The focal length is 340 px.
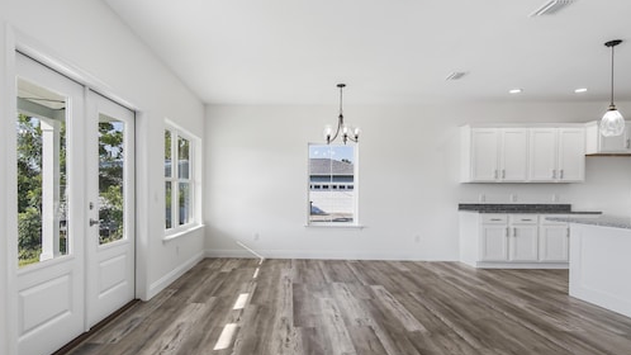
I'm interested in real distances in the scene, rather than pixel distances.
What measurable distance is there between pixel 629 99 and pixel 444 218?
3.45 m

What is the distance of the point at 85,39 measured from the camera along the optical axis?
7.64ft

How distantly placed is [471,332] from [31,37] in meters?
3.87

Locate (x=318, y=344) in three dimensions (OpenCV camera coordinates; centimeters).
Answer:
(1, 130, 268)

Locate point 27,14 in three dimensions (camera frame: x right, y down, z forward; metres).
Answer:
(-1.67, -0.94, 1.78)

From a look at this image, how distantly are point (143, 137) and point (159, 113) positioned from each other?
495 mm

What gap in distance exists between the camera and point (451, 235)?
6.05 m

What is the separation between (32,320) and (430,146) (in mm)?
5725

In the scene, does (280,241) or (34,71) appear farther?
(280,241)

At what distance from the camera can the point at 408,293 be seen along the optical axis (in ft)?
13.5

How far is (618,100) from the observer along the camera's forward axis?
606cm

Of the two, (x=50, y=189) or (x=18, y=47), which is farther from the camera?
(x=50, y=189)

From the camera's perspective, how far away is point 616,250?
12.2 ft

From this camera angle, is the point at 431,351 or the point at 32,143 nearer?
the point at 32,143

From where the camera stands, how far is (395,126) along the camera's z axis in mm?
6039

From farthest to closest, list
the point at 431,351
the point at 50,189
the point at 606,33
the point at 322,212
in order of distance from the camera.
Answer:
the point at 322,212
the point at 606,33
the point at 431,351
the point at 50,189

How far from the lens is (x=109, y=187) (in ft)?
9.76

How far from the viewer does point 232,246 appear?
227 inches

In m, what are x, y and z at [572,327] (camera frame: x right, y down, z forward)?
(2.26, 1.33, 3.27)

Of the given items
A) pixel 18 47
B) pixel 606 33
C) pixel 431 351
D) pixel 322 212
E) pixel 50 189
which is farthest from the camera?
pixel 322 212

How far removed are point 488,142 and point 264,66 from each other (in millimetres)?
3889

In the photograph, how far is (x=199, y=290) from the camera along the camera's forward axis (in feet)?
12.7

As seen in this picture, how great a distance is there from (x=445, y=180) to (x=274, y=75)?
11.6ft
